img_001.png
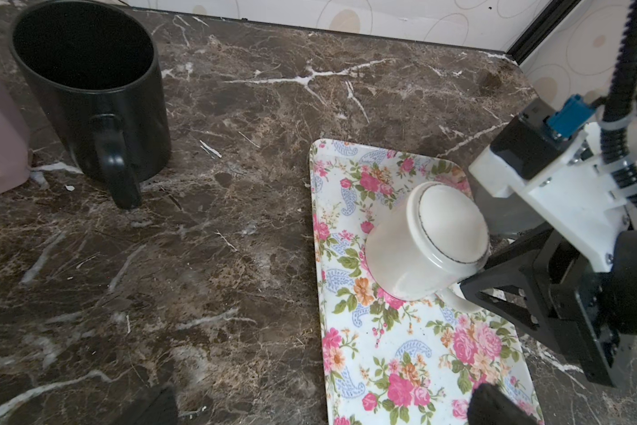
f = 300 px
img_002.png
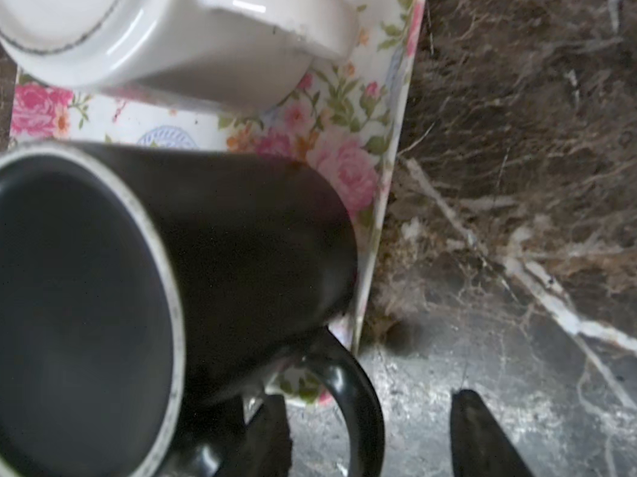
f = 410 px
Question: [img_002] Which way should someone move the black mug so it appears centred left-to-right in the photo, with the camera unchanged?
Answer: Right.

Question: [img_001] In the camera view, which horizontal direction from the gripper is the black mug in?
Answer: Left.

